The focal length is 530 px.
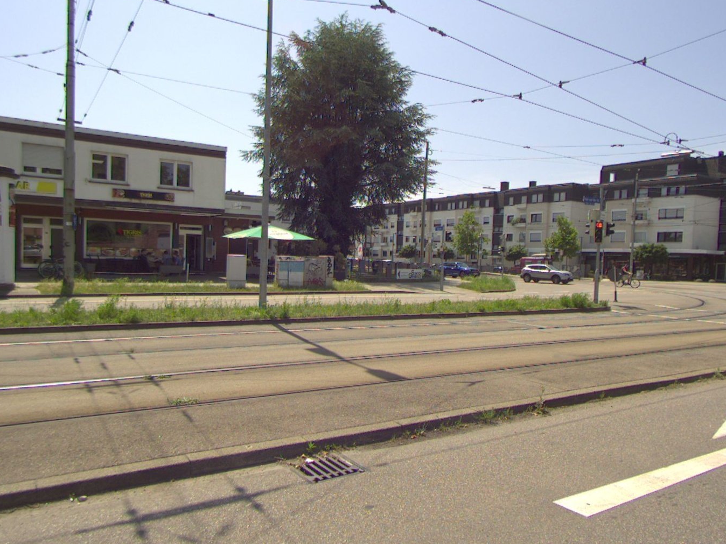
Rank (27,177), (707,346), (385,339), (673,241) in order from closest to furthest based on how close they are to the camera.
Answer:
1. (385,339)
2. (707,346)
3. (27,177)
4. (673,241)

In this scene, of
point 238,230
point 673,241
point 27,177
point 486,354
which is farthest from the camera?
point 673,241

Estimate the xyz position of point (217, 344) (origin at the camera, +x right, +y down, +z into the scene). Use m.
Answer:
(-2.35, 1.12, 8.42)

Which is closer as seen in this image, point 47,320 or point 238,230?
point 47,320

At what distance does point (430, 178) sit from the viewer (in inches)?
1626

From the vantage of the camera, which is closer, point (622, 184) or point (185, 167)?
point (185, 167)

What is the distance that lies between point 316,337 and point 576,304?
38.2 feet

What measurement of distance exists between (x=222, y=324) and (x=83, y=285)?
10.8 m

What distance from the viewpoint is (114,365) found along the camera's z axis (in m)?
6.73

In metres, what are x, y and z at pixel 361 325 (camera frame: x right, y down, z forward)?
(-0.04, 1.10, 11.31)

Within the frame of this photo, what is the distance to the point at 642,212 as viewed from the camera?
235ft

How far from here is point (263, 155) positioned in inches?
484

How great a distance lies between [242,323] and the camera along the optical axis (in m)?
10.6

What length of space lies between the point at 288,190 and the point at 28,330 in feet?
99.8

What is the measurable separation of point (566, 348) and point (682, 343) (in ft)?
9.60

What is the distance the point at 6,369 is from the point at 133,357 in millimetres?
1541

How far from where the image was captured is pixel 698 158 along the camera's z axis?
238ft

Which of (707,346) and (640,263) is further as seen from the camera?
(640,263)

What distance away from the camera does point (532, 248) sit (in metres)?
80.6

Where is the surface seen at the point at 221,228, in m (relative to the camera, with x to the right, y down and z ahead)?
(-8.70, -2.56, 31.86)

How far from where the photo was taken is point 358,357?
7.88 metres

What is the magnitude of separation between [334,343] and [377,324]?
280 cm

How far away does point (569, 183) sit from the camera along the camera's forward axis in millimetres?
76541
